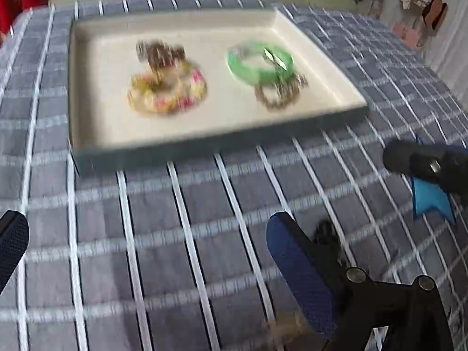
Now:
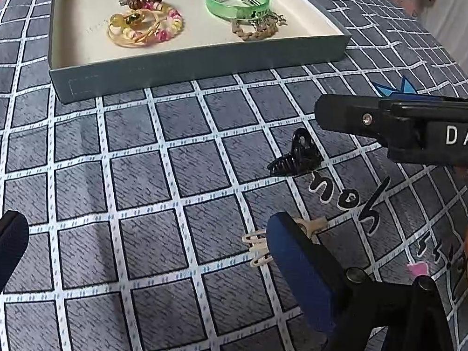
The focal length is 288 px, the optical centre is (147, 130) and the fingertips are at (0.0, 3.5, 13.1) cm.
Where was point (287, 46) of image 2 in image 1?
[312, 121]
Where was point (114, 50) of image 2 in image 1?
[136, 120]
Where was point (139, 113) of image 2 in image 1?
[163, 196]
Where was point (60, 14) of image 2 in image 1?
[77, 73]
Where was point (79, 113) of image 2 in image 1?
[101, 191]
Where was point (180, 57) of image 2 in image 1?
[208, 139]
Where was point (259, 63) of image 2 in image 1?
[281, 133]
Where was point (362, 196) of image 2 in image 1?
[372, 271]
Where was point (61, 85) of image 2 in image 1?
[82, 163]
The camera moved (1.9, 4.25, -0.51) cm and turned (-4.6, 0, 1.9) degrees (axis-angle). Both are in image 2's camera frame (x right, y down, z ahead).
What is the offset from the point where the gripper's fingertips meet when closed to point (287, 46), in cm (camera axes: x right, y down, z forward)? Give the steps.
Match in image 1: (312, 121)
Lens distortion: too large to triangulate
Depth by eye ≈ 22.4 cm
Right of the camera ≈ 12.3 cm
Down from the camera ≈ -7.4 cm
Offset = (right, down, depth) − fingertips = (12.3, -7.4, 22.4) − (0.0, 3.5, 13.1) = (12.3, -10.9, 9.3) cm
If I closed now, would that point be between the fingertips? no
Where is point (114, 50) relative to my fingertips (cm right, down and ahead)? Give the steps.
Match in image 1: (136, 120)
Lens distortion: small
Corrected for the turn = (136, 120) rotated by (4.6, 0, -1.9) degrees = (135, 97)
Disparity in y = 97 − 50 = 47 px
Pixels from centre = 97 − 130 = -33 px
Depth = (focal length × move down − pixels from centre × move ahead) ÷ disparity = (288 × 4.25 − (-33) × (-0.51)) ÷ 47 = (1224 − 16.83) ÷ 47 = 1207.17 ÷ 47 = 25.7 cm
Right of the camera ≈ -3.0 cm
Down from the camera ≈ -7.5 cm
Offset = (right, down, depth) − fingertips = (-3.0, -7.5, 25.7) − (0.0, 3.5, 13.1) = (-3.0, -11.0, 12.6) cm
If I closed now, would that point be between the fingertips? no
